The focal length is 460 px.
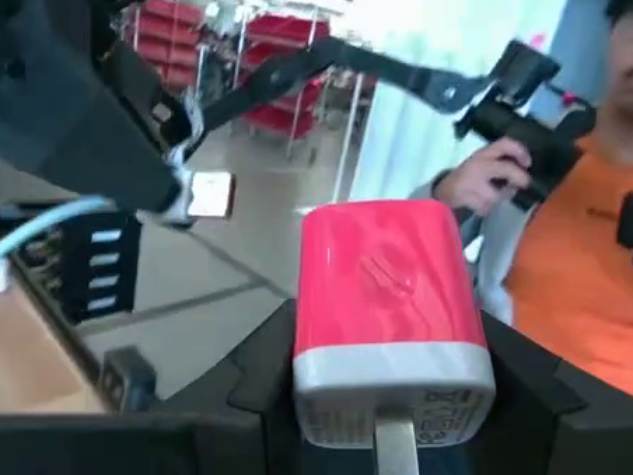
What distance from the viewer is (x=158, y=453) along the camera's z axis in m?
0.036

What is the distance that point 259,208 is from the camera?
323.1cm

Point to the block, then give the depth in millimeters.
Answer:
[391,293], 77 millimeters

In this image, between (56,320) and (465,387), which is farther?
(56,320)

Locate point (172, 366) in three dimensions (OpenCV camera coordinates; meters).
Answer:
(-0.477, 0.428, 1.516)

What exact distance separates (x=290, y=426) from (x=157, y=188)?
0.263ft

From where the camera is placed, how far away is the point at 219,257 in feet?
7.734

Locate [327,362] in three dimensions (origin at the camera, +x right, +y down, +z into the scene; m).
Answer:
(0.002, 0.020, 0.071)

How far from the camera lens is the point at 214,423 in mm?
45

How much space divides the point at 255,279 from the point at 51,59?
2.126m

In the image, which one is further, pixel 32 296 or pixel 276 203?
pixel 276 203

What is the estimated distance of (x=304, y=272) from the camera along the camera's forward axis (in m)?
0.084

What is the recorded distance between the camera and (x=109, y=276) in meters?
0.776

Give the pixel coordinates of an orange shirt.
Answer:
(583,254)

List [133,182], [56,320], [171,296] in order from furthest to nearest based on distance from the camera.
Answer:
[171,296] → [56,320] → [133,182]

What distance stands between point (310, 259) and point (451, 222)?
2.9cm

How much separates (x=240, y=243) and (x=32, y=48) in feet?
8.180

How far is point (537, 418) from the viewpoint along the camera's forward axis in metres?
0.061

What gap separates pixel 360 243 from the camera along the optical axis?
0.276ft
